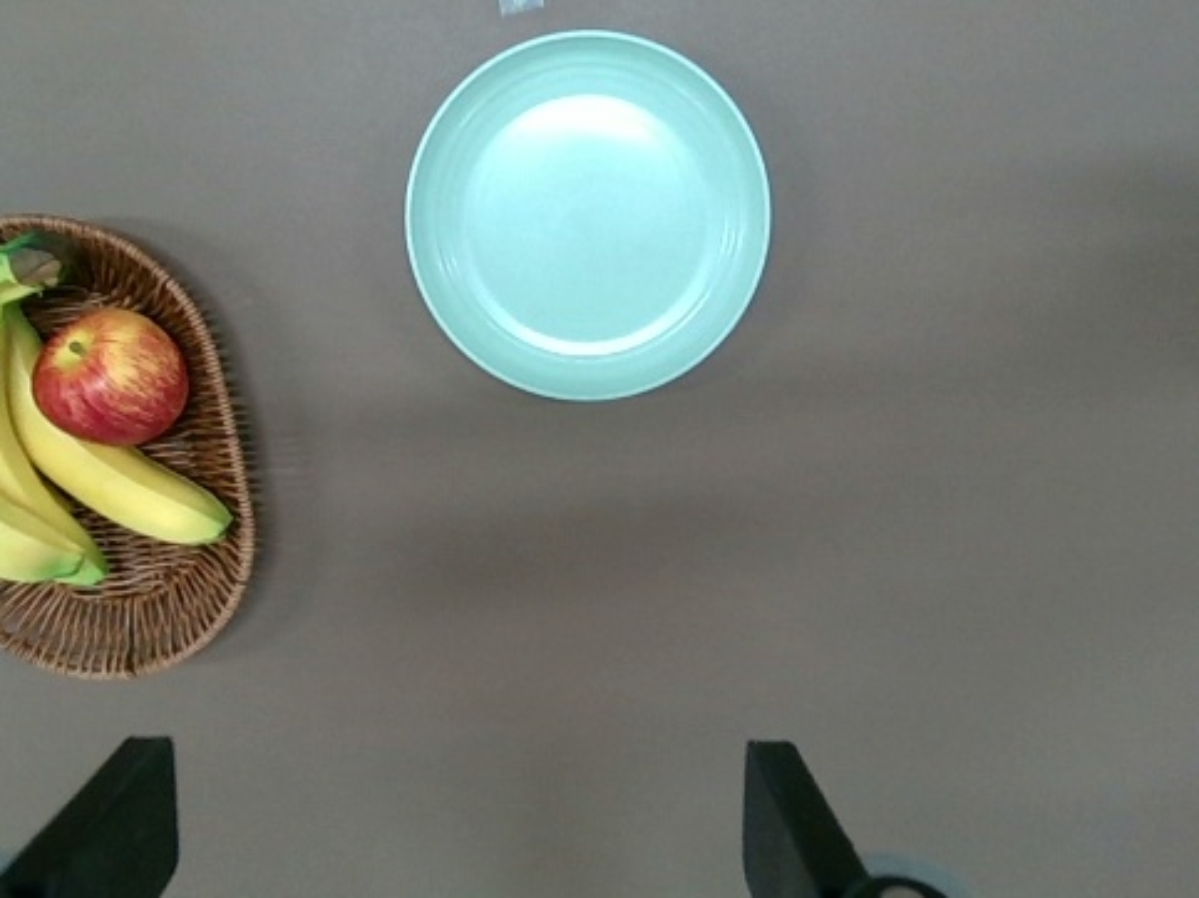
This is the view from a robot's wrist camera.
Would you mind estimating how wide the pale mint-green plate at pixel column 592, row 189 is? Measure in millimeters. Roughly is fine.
about 195 mm
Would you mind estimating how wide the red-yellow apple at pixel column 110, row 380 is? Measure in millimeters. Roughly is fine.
about 75 mm
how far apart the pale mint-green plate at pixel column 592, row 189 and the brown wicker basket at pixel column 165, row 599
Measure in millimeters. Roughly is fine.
about 357 mm
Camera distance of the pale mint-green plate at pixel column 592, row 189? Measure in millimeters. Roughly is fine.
about 532 mm
